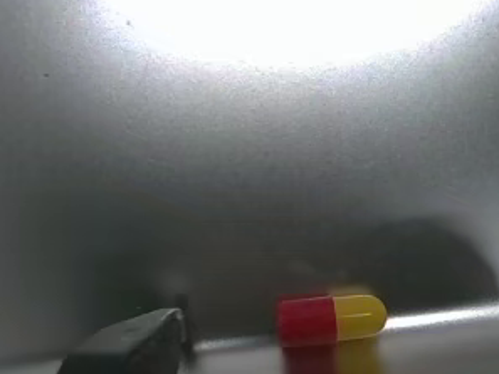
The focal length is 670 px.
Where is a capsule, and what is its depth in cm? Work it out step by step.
Position in the image: (306, 321)
Opposite edges: (278, 323), (386, 316)
Span in pixels = sqrt((386 - 278)^2 + (323 - 316)^2) = 108 px
Real span ≈ 1.8 cm
Distance from the camera = focal length * real span / span in pixels = 670 * 1.8 / 108 = 11.2 cm
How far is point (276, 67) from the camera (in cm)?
10.9
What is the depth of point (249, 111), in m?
0.11
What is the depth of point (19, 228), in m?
0.11
